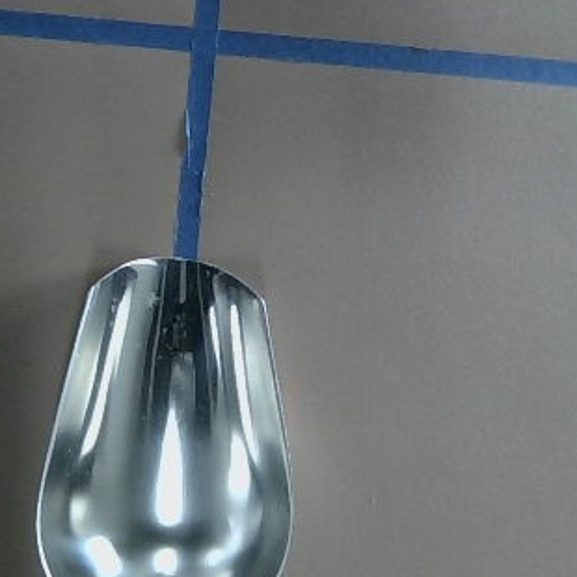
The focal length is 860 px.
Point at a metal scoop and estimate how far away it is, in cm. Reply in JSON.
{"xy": [162, 503], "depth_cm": 34.0}
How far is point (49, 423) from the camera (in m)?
0.361
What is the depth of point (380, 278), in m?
0.360
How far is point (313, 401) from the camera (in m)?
0.365
